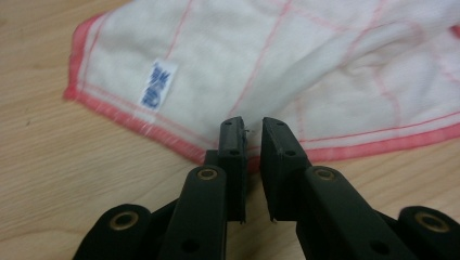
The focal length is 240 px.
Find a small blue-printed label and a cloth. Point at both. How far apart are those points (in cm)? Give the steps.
Small blue-printed label: pixel (165, 67), depth ~ 12.4 cm
Cloth: pixel (341, 67), depth ~ 12.3 cm
Difference across the image ~ 9.2 cm
Depth difference = 12.4 - 12.3 = 0.1 cm
Straight-line distance = sqrt(difference across the image**2 + depth difference**2) = sqrt(9.2**2 + 0.1**2) = 9.2 cm
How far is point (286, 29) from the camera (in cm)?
13.6
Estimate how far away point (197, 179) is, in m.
0.068
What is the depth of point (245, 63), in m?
0.125
